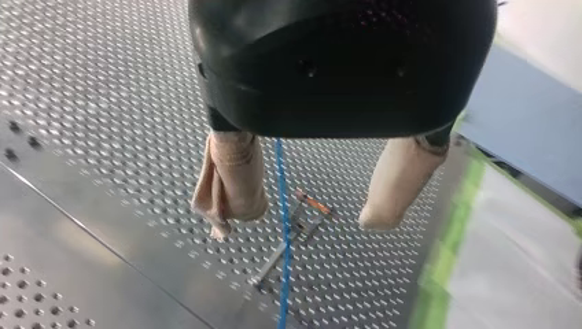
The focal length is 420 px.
Input: What's the depth to point (266, 172) in cm? Digits only.
Output: 62.3
Input: Say the depth of point (95, 25). Report lengths in cm. Digits only.
Output: 67.0
Input: Depth to point (39, 180), please. Report lengths in cm. Digits only.
Output: 46.6
Input: Camera distance of point (109, 89) in cm? Digits only.
Output: 59.7
Input: Taking 200 centimetres as the threshold, is point (136, 34) beyond it from the camera?
Output: no
Input: depth check: point (129, 214) beyond point (181, 163)?
Output: no
